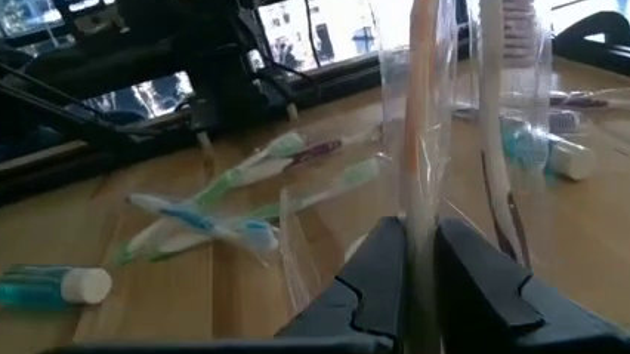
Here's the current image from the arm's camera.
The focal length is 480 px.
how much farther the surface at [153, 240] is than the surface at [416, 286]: 31cm
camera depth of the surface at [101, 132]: 58cm
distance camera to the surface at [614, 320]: 21cm
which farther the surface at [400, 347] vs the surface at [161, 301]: The surface at [161, 301]
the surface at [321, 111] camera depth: 57cm
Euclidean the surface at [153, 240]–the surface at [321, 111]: 26cm
